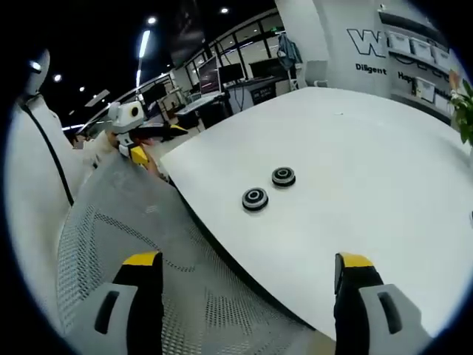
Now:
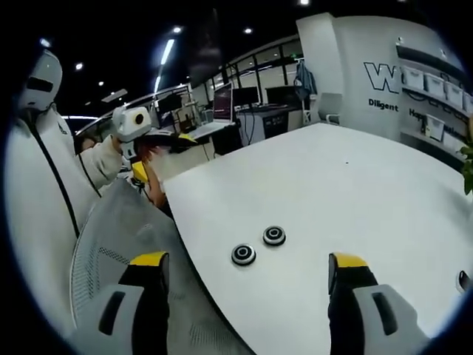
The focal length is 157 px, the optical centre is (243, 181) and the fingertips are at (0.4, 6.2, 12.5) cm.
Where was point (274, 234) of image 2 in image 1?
[283, 174]
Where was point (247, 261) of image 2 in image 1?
[259, 205]
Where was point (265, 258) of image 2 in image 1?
[276, 200]
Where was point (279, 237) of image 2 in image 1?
[289, 176]
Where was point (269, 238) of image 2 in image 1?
[278, 178]
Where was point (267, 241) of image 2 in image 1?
[277, 181]
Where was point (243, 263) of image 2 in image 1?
[255, 207]
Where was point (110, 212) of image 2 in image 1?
[108, 181]
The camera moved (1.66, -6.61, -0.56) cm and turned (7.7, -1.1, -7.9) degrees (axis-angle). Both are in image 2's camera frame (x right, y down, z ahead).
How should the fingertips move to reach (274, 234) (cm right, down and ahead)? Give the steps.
Match in image 1: (283, 174)
Lens distortion: too large to triangulate
Estimated depth ≈ 28.2 cm
Right of the camera ≈ 5.9 cm
Down from the camera ≈ 10.1 cm
Offset = (right, down, depth) - fingertips = (5.9, 10.1, 28.2) - (0.4, 6.2, 12.5) = (5.5, 3.9, 15.7) cm
Is that point where the fingertips would close? no
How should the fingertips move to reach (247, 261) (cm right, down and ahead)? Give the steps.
Match in image 1: (259, 205)
Lens distortion: too large to triangulate
Estimated depth ≈ 24.6 cm
Right of the camera ≈ 0.6 cm
Down from the camera ≈ 13.8 cm
Offset = (right, down, depth) - fingertips = (0.6, 13.8, 24.6) - (0.4, 6.2, 12.5) = (0.2, 7.6, 12.1) cm
Is that point where the fingertips would close? no
